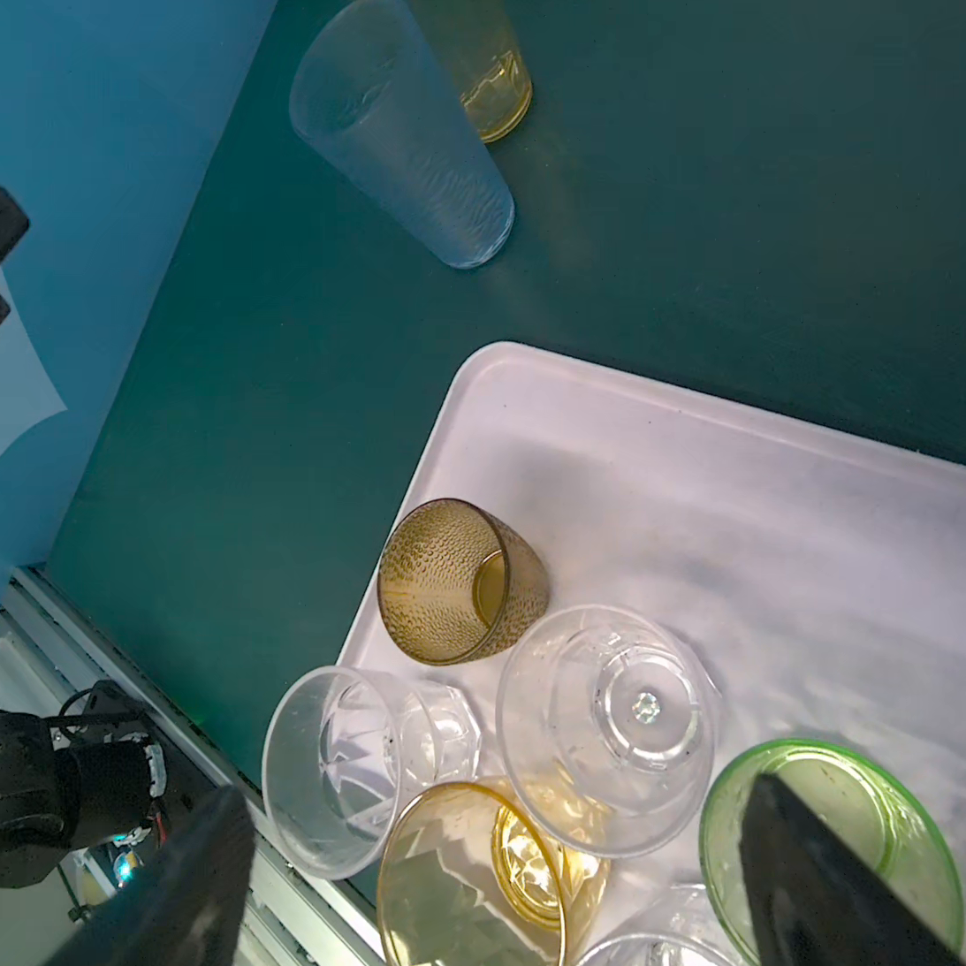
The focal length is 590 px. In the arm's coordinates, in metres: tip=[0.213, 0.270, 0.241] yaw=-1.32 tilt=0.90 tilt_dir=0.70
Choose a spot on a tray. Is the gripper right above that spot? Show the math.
Tray: at (916, 610)
Where the gripper would land: (705, 724)
Error right in the image ≈ 0.091 m
Error up in the image ≈ 0.045 m
Image right, in the arm's axes = (cos(yaw), sin(yaw)) = (cos(-1.32), sin(-1.32)) = (0.248, -0.969)
Image up, in the arm's axes = (-sin(yaw), cos(yaw)) = (0.969, 0.248)
Move = error right × image right + error up × image up = 0.091 × (0.248, -0.969) + 0.045 × (0.969, 0.248) = (0.066, -0.077) m
New position = tip + move = (0.213, 0.270) + (0.066, -0.077) = (0.279, 0.193) m
Distance to move = √(0.066² + (-0.077)²) = 0.101 m
Lined up (within 0.02 m)? 0.101 ≥ 0.02, so no
